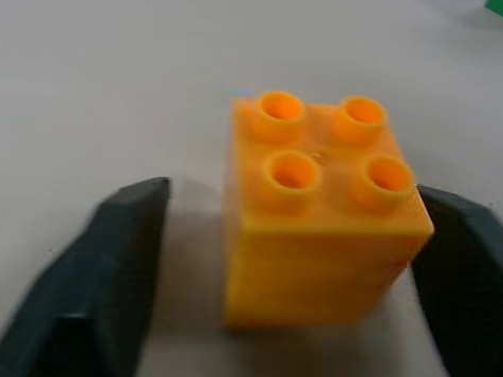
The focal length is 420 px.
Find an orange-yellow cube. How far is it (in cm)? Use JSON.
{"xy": [325, 217], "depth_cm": 7.1}
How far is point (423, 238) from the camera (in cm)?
7.2
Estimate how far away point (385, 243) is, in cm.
7.2
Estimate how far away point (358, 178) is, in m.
0.072
